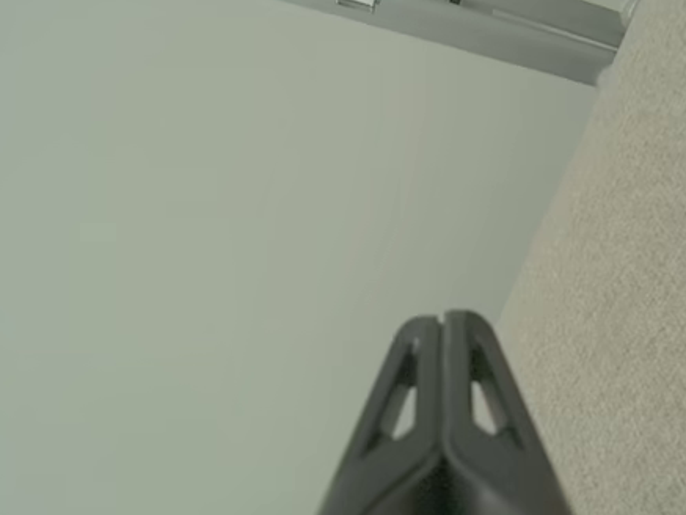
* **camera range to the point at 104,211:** 775 millimeters
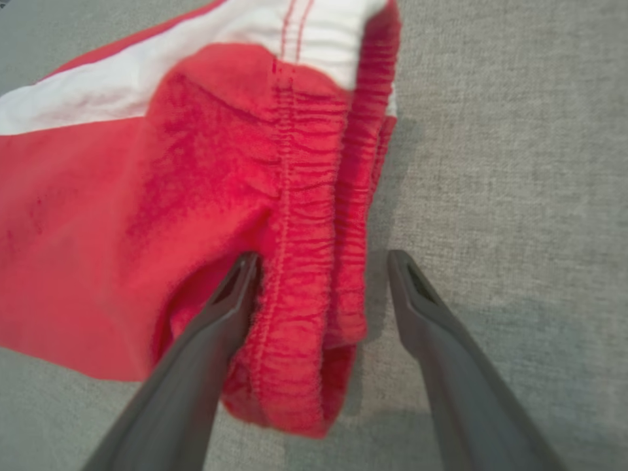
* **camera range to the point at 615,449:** 77 millimeters
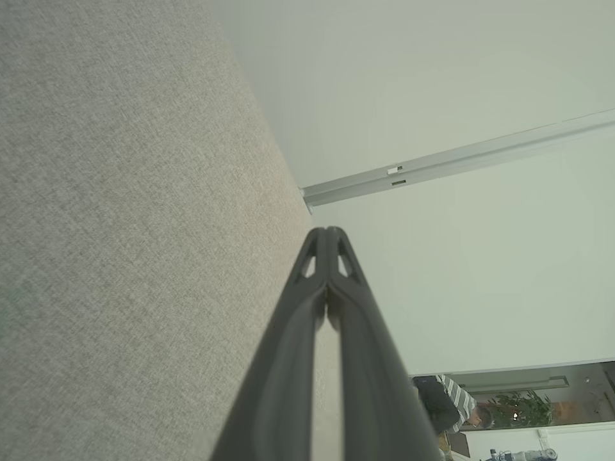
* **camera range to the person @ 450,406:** 2849 millimeters
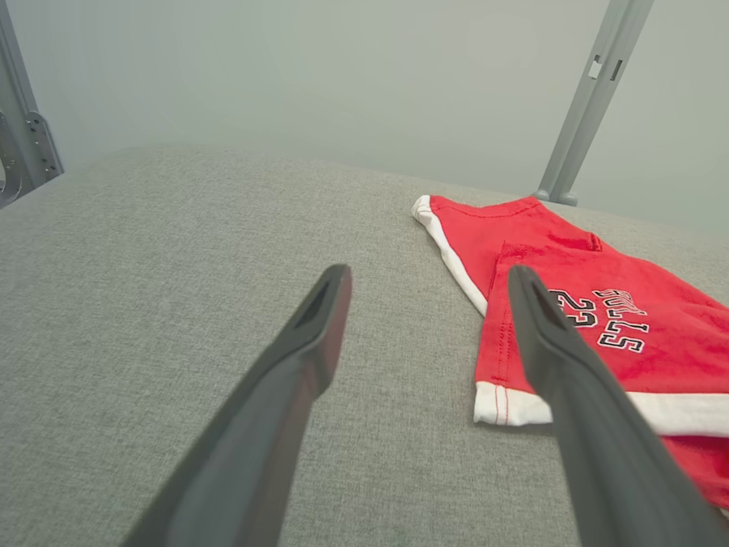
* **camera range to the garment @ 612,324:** 216 millimeters
